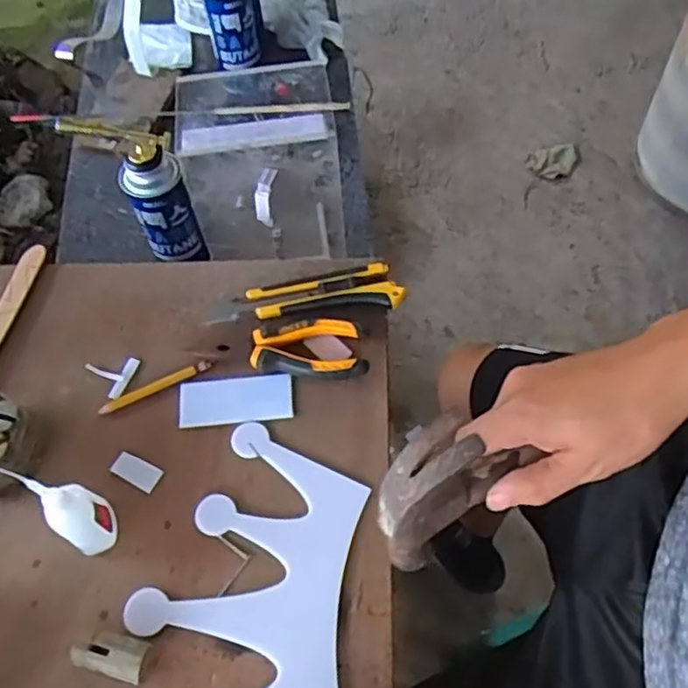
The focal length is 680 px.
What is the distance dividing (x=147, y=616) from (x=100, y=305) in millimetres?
277

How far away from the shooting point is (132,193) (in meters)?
0.718

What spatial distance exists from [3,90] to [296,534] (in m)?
1.606

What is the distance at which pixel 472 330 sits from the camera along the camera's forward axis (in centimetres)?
145.4

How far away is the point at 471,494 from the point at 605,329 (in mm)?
1164

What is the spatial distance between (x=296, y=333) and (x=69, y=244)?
460 millimetres

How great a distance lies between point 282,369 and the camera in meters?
0.553

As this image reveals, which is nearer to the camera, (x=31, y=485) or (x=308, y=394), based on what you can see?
(x=31, y=485)

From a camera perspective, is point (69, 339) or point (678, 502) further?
point (69, 339)

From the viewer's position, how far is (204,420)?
21.59 inches

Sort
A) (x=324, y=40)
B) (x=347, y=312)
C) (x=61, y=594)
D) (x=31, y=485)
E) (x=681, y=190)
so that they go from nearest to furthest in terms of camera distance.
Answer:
(x=31, y=485)
(x=61, y=594)
(x=347, y=312)
(x=324, y=40)
(x=681, y=190)

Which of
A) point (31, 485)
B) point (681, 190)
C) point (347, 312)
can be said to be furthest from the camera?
point (681, 190)

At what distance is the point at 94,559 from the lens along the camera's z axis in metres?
0.501

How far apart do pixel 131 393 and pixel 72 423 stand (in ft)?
0.171

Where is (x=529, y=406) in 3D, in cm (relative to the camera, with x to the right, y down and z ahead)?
(10.6, 3.6, 38.7)

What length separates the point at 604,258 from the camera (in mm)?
1517

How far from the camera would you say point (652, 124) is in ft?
4.987

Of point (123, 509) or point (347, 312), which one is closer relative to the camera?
point (123, 509)

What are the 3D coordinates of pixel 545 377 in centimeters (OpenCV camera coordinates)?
(11.8, 2.0, 39.4)

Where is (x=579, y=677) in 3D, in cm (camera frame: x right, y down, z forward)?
(15.4, 21.8, 44.2)

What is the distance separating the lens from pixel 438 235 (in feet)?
5.103

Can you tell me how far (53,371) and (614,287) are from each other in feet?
4.085

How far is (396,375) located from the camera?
140.7 cm
